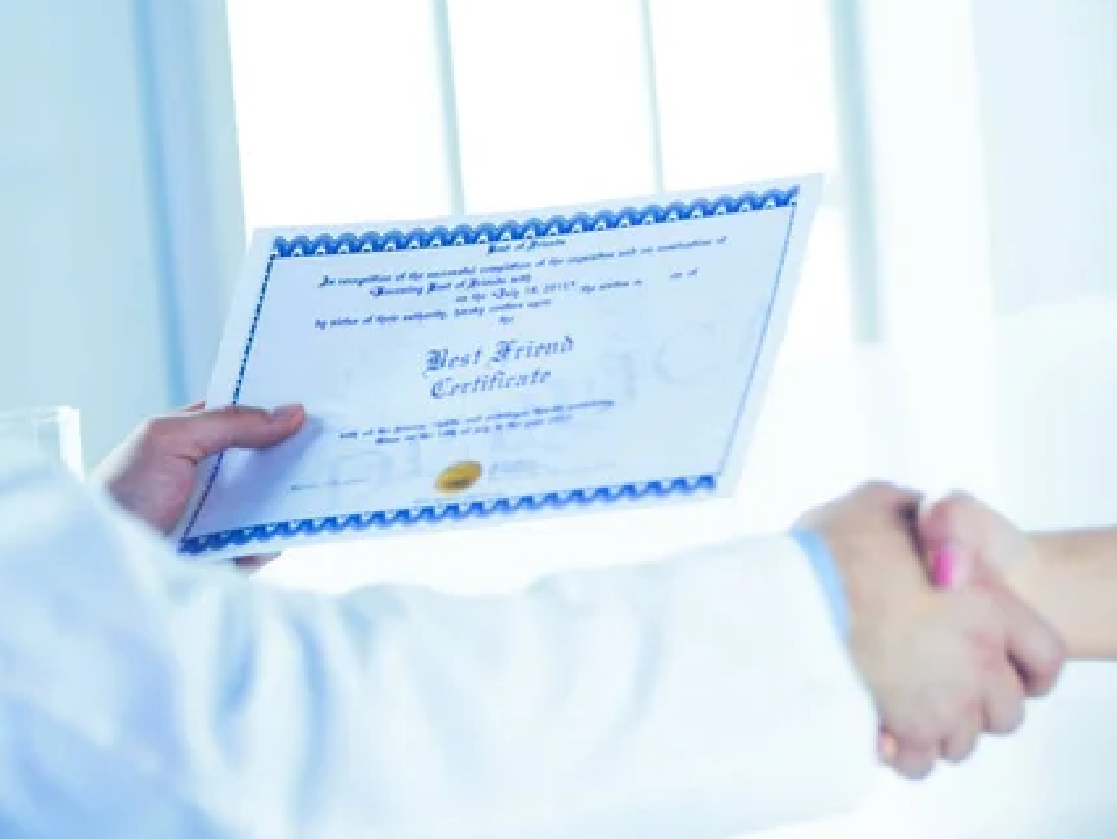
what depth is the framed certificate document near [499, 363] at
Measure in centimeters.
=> 166.0
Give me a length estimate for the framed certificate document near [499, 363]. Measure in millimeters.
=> 310
